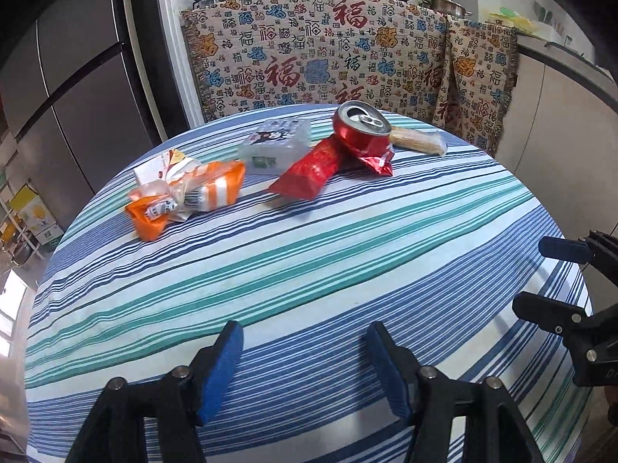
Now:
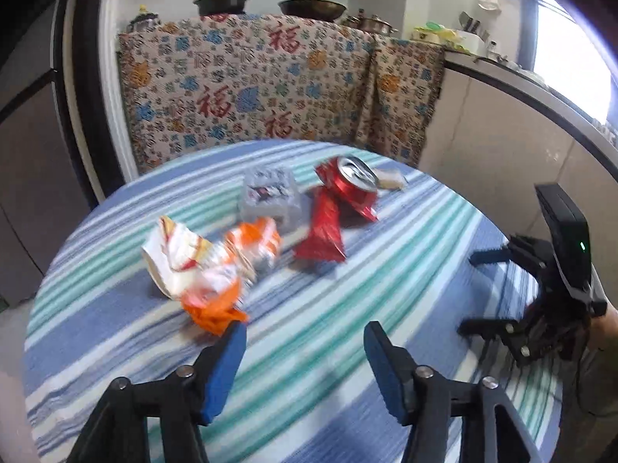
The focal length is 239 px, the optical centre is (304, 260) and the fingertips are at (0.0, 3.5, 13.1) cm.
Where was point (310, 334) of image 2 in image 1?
[246, 267]
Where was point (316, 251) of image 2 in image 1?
[288, 189]
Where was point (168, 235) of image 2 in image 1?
[172, 164]
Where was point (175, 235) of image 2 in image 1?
[177, 165]
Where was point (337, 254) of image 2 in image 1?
[310, 194]
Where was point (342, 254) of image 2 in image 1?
[316, 193]
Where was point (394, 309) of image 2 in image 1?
[360, 265]
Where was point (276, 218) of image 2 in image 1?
[269, 158]
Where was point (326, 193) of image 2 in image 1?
[328, 139]
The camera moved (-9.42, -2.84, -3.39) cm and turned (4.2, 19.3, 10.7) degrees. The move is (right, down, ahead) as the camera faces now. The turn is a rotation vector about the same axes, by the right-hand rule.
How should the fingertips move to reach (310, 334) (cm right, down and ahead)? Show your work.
In image 1: (246, 267)
Lens distortion: small
Without the rotation = (246, 267) rotated by (-4.2, -19.3, -10.7) degrees = (154, 308)
Shift in x = 154 - 310 = -156 px
Pixels from centre = 154 - 304 = -150 px
Depth = (focal length * move right - pixels from centre * move ahead) / shift = (239 * (-9.42) - (-150) * (-3.39)) / (-156) = (-2251.38 - 508.5) / (-156) = -2759.88 / (-156) = 17.7 cm
Right of the camera ≈ 0.5 cm
Down from the camera ≈ 5.7 cm
Offset = (right, down, depth) - fingertips = (0.5, 5.7, 17.7) - (0.0, 3.5, 13.1) = (0.5, 2.2, 4.6) cm
Would closing now pinch that exact spot? no
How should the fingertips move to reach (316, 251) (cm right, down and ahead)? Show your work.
In image 1: (288, 189)
Lens distortion: small
Without the rotation = (288, 189) rotated by (-4.2, -19.3, -10.7) degrees = (191, 214)
Shift in x = 191 - 316 = -125 px
Pixels from centre = 191 - 304 = -113 px
Depth = (focal length * move right - pixels from centre * move ahead) / shift = (239 * (-9.42) - (-113) * (-3.39)) / (-125) = (-2251.38 - 383.07) / (-125) = -2634.45 / (-125) = 21.1 cm
Right of the camera = (x - centre x) * depth / focal length = (316 - 304) * 21.1 / 239 = 1.1 cm
Down from the camera = (y - centre y) * depth / focal length = (251 - 260) * 21.1 / 239 = -0.8 cm
Offset = (right, down, depth) - fingertips = (1.1, -0.8, 21.1) - (0.0, 3.5, 13.1) = (1.1, -4.3, 8.0) cm
Would closing now pinch that exact spot? no
